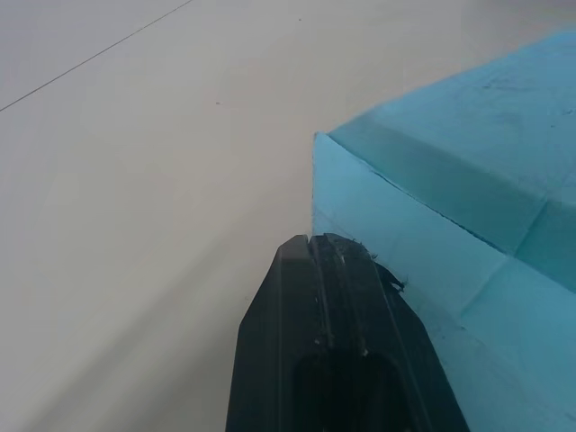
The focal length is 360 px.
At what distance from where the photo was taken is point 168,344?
10.0 centimetres

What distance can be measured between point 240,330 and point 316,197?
0.166 ft

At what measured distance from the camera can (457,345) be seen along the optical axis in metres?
0.075

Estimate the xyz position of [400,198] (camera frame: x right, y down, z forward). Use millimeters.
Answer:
(29, -4, 91)

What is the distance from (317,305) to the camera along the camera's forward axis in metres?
0.062

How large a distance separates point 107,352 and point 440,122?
0.401 ft

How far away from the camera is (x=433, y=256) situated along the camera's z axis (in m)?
0.082

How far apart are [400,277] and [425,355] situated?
2.9cm

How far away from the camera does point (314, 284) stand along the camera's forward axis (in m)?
0.065

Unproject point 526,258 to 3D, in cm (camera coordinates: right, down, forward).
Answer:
(5.4, 1.0, 8.0)

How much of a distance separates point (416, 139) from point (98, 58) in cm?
19.6

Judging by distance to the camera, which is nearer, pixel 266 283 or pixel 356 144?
pixel 266 283

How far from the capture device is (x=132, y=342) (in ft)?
0.333

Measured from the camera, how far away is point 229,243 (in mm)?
117

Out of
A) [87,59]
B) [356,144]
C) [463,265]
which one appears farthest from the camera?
[87,59]

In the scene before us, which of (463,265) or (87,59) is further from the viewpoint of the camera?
(87,59)

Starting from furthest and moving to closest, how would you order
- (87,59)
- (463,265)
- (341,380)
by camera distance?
(87,59) > (463,265) > (341,380)

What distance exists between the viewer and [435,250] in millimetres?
82

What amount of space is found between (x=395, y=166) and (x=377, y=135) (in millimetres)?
15

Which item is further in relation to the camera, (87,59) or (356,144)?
(87,59)

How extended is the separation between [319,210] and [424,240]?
32mm

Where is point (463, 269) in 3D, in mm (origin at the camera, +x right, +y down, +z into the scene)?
(39, 12, 78)

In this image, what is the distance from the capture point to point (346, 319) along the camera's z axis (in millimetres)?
60
